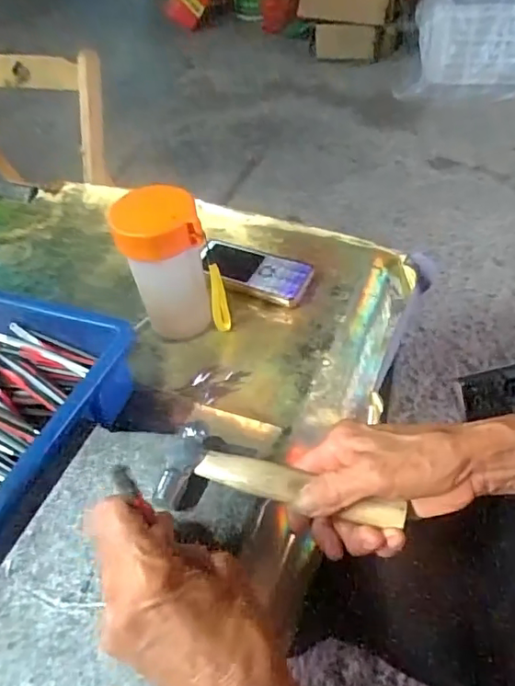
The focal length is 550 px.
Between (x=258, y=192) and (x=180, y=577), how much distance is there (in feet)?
4.934

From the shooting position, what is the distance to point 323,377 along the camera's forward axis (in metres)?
0.482

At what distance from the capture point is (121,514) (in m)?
0.247

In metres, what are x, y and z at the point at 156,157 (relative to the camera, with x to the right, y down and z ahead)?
(-0.321, -0.591, 1.755)

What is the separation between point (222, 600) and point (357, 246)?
1.423ft

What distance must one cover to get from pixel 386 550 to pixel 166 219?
28.5 cm

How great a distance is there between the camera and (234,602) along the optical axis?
237mm

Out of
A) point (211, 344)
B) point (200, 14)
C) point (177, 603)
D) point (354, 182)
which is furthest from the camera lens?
point (200, 14)

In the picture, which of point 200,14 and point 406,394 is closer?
point 406,394

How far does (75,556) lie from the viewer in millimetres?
332

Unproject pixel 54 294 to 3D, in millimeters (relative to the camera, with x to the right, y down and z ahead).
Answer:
(-215, -51, 583)

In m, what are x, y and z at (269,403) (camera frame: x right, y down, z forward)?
(0.011, 0.051, 0.466)

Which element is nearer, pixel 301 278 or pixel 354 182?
pixel 301 278

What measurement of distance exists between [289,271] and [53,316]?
0.746ft

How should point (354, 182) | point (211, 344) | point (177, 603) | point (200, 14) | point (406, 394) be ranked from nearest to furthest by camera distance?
1. point (177, 603)
2. point (211, 344)
3. point (406, 394)
4. point (354, 182)
5. point (200, 14)

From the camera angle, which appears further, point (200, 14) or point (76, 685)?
point (200, 14)

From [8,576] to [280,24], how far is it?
8.251ft

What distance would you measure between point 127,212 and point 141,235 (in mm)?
24

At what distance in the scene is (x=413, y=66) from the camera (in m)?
2.025

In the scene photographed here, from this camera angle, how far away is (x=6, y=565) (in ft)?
1.087

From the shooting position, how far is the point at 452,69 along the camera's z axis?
199.9 cm

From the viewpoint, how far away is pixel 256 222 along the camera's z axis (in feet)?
2.042

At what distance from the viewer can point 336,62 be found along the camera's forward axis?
2.091 metres
